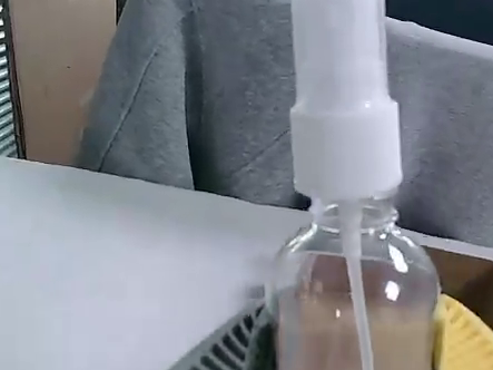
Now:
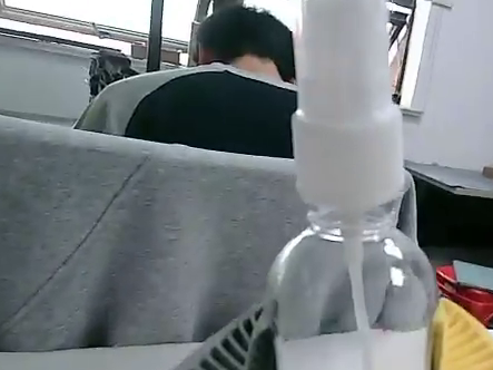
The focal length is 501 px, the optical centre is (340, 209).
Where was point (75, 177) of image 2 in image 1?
hidden
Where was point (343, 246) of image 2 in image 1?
moved
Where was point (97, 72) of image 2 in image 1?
out of view
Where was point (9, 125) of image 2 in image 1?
out of view
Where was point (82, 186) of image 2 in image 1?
hidden
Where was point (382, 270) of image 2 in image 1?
moved
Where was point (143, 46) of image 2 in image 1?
out of view
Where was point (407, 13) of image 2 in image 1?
out of view
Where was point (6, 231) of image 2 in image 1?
[245, 89]
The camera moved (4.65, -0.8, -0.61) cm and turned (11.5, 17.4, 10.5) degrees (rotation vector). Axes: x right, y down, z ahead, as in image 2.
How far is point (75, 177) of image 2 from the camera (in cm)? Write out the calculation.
Match in image 1: hidden, so can't triangulate
Estimated depth: about 37.9 cm
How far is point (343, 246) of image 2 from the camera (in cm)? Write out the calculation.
Match in image 1: it moved, so can't triangulate
Estimated depth: about 10.7 cm
